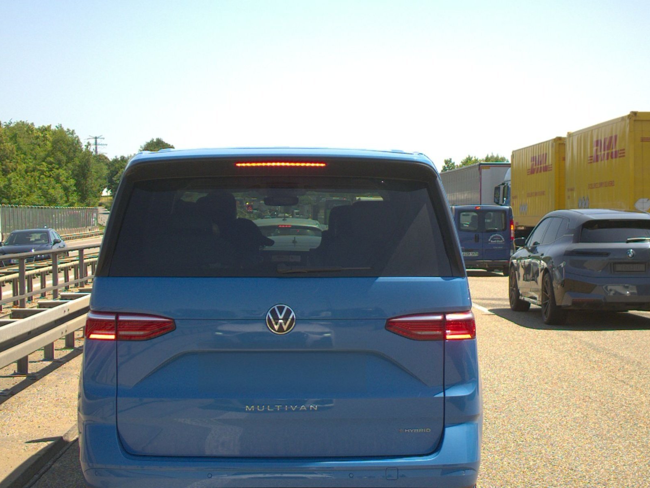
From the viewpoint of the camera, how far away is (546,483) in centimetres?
828

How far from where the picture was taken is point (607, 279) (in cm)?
1948

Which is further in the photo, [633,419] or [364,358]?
[633,419]

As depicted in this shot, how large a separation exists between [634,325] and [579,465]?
11.6m

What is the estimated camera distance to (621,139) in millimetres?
34838

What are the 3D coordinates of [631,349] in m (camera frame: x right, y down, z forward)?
(3.73, 1.27, 16.96)

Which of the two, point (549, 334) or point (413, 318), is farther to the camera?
point (549, 334)

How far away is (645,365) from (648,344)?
2.65m

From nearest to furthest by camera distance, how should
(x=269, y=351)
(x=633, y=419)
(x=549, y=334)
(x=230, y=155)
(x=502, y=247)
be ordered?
(x=269, y=351) → (x=230, y=155) → (x=633, y=419) → (x=549, y=334) → (x=502, y=247)

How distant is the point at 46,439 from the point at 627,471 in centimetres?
378

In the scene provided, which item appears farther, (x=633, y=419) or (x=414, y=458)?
(x=633, y=419)

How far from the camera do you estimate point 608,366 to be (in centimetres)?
1487

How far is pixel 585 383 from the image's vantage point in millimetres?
13144

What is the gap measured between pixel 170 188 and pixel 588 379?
818 cm

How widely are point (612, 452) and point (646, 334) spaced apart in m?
9.60

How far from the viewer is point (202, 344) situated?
6.05m

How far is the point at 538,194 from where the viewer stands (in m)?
46.3

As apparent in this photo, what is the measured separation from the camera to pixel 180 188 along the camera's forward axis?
6.20 meters

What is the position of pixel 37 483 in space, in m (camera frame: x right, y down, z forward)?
(-1.65, 1.37, 8.00)

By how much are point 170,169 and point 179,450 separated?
47.9 inches

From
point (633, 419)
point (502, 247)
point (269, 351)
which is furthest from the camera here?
point (502, 247)

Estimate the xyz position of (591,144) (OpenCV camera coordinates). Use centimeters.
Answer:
(733, -271, 3836)

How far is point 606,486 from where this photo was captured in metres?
8.24
